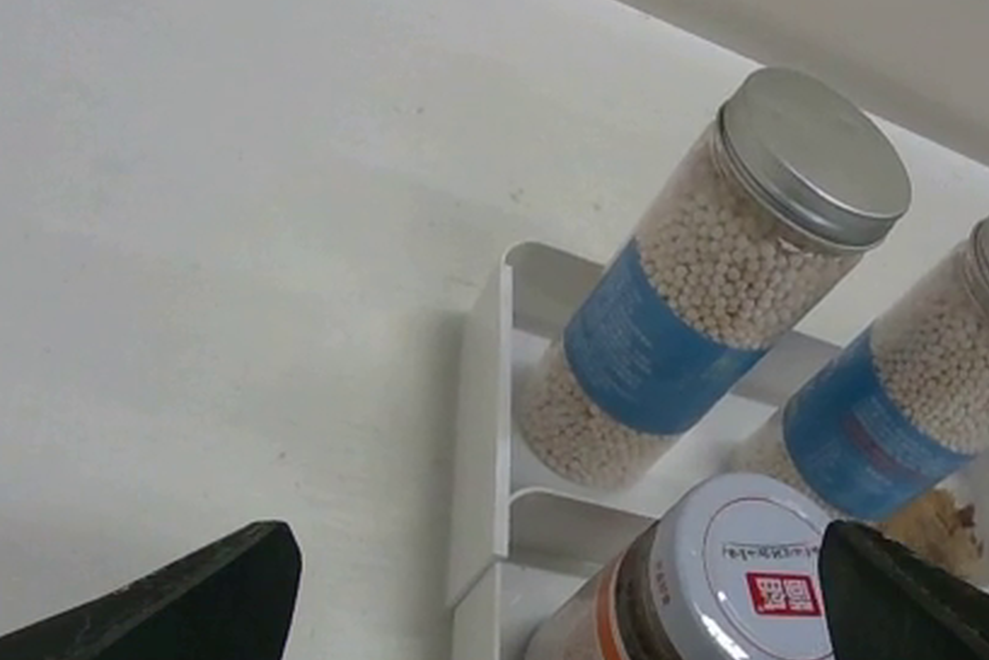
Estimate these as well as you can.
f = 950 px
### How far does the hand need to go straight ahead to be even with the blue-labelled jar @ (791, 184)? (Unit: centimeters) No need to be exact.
roughly 12cm

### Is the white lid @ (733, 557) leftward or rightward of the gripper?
right

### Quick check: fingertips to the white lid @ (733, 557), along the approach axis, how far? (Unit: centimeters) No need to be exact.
roughly 4cm

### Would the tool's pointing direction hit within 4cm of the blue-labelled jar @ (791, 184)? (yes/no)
no

